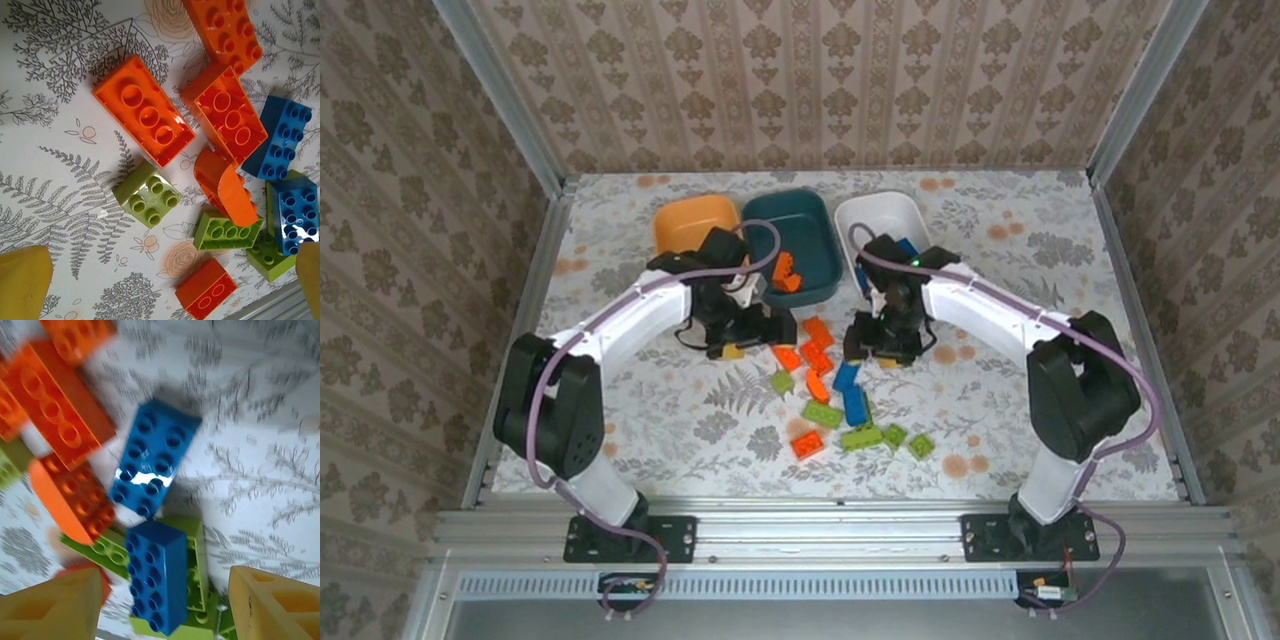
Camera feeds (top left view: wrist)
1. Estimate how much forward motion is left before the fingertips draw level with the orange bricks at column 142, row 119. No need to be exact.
Still 8 cm.
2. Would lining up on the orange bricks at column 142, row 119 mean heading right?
no
